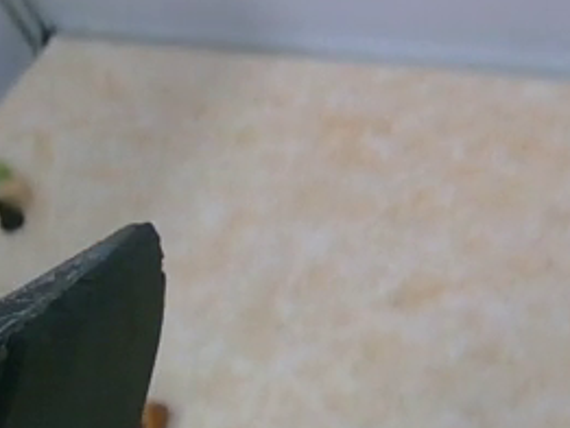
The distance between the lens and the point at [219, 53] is 104.5 cm.
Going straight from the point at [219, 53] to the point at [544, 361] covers 52.3 cm.
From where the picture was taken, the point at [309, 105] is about 94.5 cm away.
